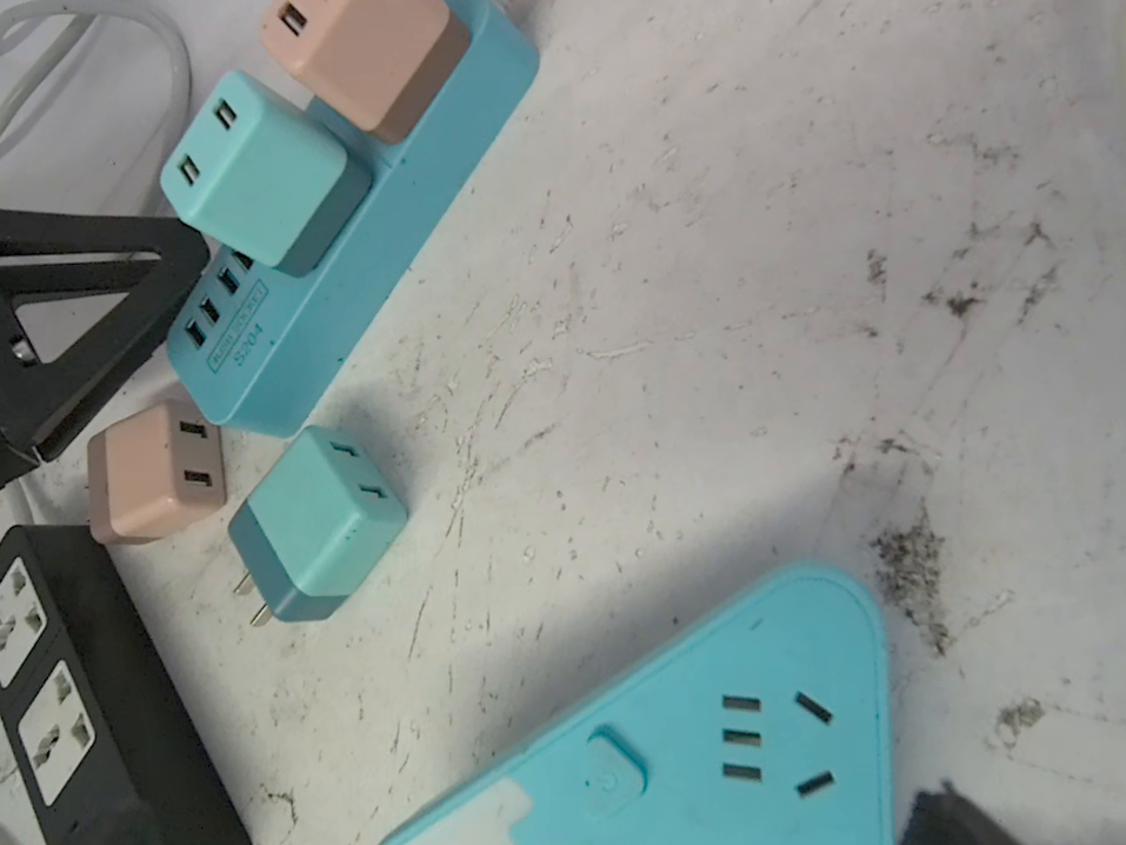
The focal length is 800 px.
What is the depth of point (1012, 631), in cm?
17.6
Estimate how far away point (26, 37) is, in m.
0.441
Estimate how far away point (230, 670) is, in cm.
28.9
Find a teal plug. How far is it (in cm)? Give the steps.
Location: (265, 181)
Endpoints: (220, 241), (307, 115)
Size in the image = √((307 - 220)² + (241 - 115)²) = 153 px
Actual size ≈ 4.2 cm
Distance from the camera = focal length × actual size / size in the image = 800 × 4.2 / 153 = 22.0 cm
